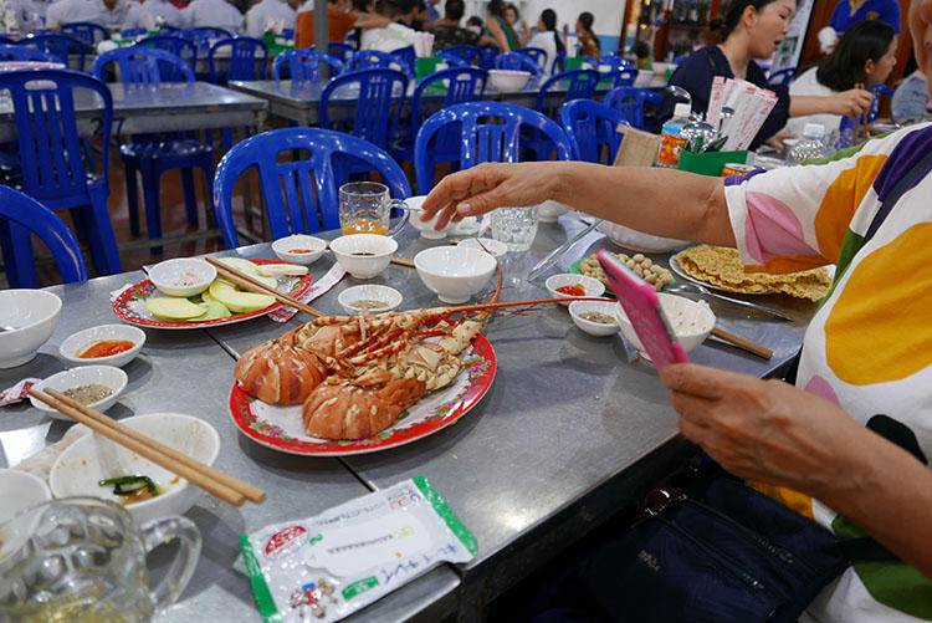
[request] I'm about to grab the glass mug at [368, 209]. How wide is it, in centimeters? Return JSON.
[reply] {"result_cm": 9.9}
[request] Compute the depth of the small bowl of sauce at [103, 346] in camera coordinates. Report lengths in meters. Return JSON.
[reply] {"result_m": 0.755}
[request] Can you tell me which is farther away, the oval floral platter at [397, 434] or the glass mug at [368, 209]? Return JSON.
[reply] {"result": "glass mug"}
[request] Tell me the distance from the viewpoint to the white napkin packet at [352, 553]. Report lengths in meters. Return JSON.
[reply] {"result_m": 0.542}
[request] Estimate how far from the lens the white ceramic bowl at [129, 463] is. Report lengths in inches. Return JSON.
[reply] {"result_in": 23.6}
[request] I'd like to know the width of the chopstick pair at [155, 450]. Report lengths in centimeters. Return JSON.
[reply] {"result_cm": 1.5}
